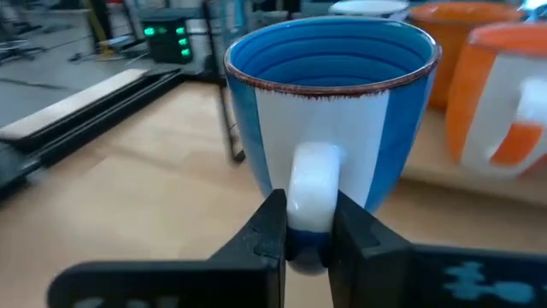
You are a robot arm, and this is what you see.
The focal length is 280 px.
> Estimate the camera's range to the blue mug at [329, 112]. Roughly is fine. Use a full sentence. If it isn't there, say 'not visible'.
The distance from the camera to the blue mug at [329, 112] is 9 cm.
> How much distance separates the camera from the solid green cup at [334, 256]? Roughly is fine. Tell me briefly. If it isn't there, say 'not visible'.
not visible
